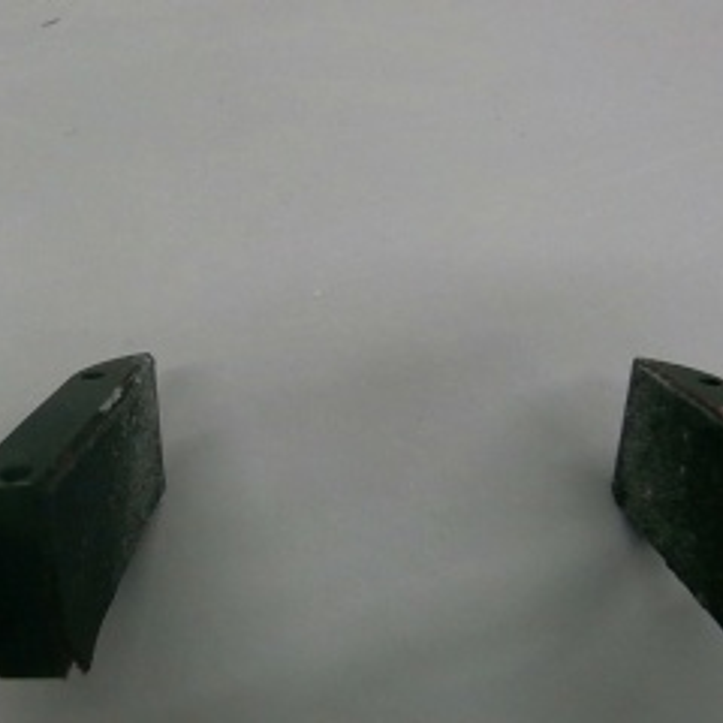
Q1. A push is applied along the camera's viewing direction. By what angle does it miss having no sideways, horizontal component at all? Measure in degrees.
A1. 27

